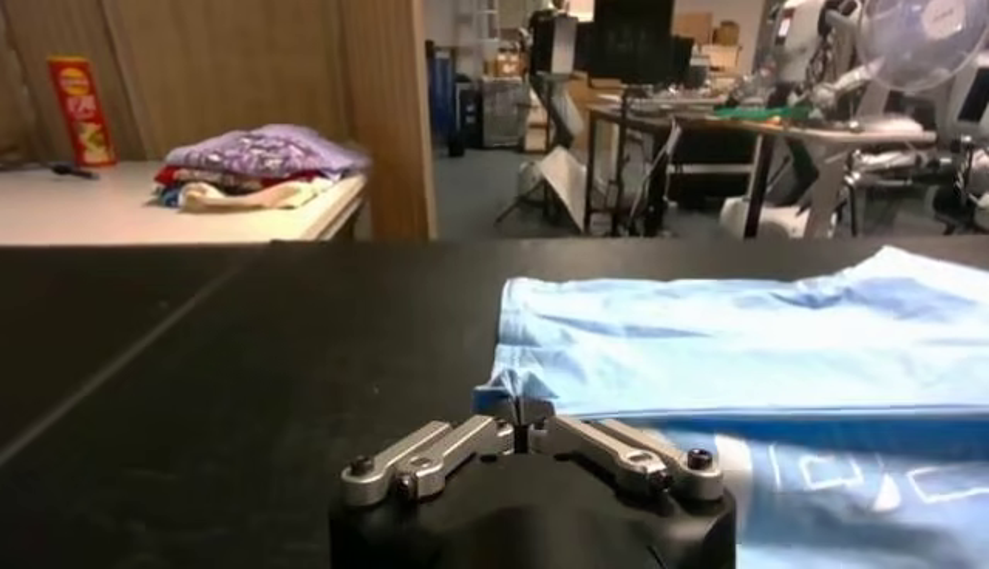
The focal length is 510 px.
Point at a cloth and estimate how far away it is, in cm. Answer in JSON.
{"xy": [275, 150], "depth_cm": 76.8}
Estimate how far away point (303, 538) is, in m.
0.221
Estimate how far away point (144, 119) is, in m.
1.171
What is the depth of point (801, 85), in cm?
248.1
